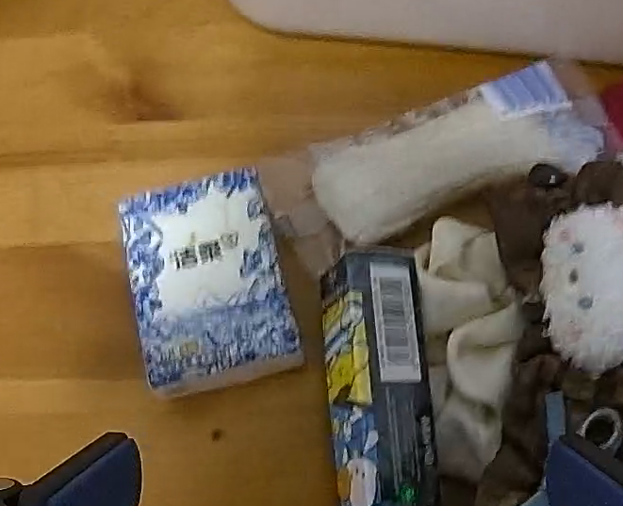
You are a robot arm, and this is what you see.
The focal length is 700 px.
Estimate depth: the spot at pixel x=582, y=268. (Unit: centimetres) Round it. 18
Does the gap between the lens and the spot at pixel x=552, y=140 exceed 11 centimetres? Yes.
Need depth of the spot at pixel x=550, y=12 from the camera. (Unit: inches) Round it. 10
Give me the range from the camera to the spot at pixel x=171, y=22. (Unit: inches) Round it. 11
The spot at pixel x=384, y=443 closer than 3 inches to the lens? No.
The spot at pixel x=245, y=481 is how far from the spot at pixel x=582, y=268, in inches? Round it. 5
